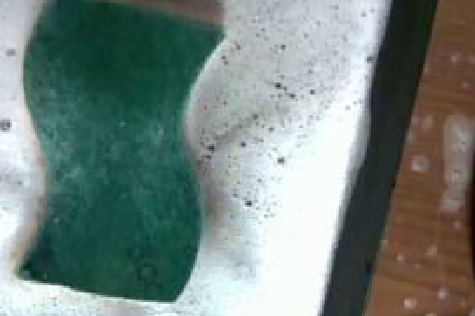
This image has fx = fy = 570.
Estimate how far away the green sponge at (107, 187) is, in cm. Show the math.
True span ~ 11.4 cm
Opposite edges: (96, 292), (128, 5)
Apparent span = sqrt((128 - 96)**2 + (292 - 5)**2) = 289 px
Depth = focal length * true span / apparent span = 570 * 11.4 / 289 = 22.5 cm
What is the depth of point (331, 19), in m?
0.242
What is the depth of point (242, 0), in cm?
23.5
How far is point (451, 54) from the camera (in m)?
0.266
